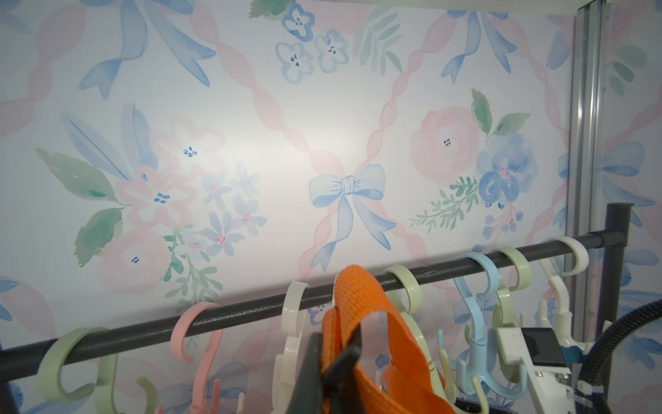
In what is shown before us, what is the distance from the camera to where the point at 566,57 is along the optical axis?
49.0 centimetres

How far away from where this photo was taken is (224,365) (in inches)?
14.80

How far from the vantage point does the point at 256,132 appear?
1.178 ft

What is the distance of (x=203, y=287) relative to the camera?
1.175 ft

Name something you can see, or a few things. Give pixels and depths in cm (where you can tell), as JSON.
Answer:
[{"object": "orange strap", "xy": [357, 287]}, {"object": "pale green hook", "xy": [412, 290], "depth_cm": 20.6}]

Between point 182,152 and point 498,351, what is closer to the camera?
point 498,351

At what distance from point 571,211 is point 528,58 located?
0.325 metres

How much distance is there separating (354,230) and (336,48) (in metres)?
0.286

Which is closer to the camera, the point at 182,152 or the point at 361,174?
the point at 182,152

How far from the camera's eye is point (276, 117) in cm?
36.5

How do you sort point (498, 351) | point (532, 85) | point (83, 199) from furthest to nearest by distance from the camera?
point (532, 85), point (83, 199), point (498, 351)

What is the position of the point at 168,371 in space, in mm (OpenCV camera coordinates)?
(-242, 230, 355)

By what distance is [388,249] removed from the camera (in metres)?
0.434

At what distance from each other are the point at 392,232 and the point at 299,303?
0.286 meters

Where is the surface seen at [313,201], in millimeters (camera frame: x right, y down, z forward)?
(-22, -15, 391)

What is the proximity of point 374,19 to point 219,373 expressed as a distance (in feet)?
1.991

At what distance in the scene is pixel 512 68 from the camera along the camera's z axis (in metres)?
0.461

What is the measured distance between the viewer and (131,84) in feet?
1.021
